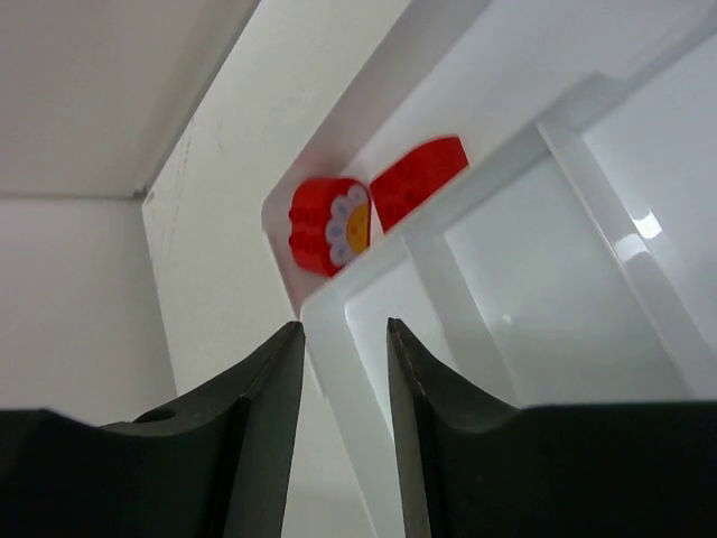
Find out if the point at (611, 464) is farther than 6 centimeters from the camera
no
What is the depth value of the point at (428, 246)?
21.8 centimeters
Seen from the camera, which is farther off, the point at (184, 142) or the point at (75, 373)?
the point at (75, 373)
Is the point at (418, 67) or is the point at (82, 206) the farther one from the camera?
the point at (82, 206)
